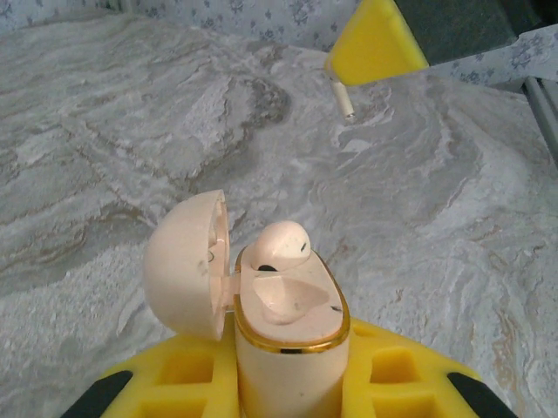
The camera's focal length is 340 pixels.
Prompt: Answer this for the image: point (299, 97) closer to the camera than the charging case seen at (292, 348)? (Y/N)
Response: N.

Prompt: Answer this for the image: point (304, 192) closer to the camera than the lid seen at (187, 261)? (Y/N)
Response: N.

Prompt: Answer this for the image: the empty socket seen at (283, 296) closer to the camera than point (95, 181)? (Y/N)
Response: Y.

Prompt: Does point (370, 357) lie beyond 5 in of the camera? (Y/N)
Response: N.

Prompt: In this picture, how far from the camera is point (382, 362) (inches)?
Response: ~2.6 in.

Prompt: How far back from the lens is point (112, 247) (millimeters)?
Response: ~232 mm.

